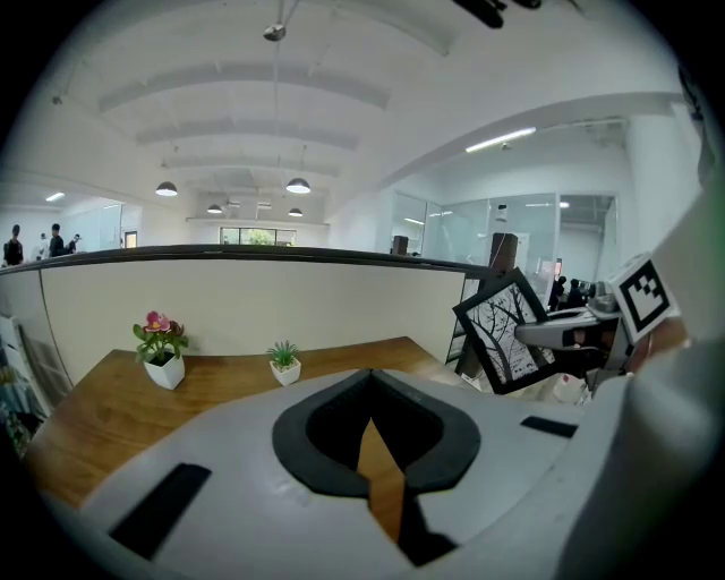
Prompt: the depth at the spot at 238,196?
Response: around 396.1 cm

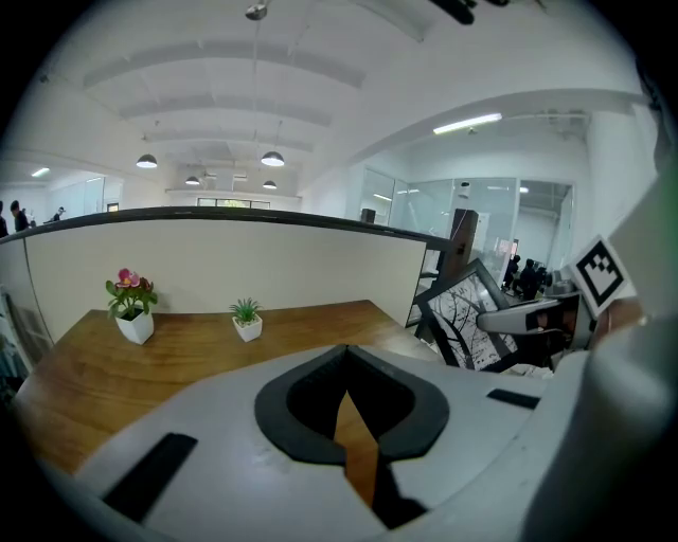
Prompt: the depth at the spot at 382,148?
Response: around 192.6 cm

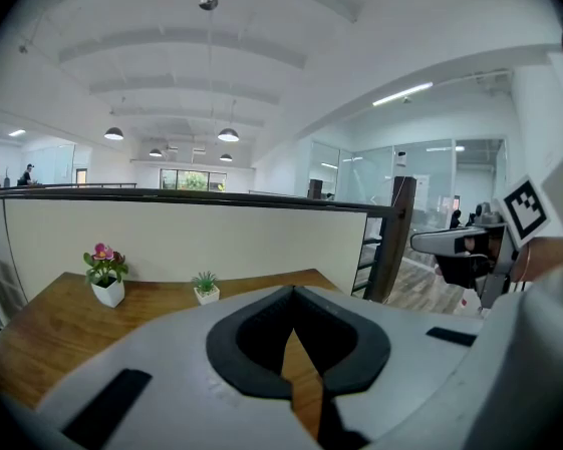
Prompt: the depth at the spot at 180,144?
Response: around 405.2 cm

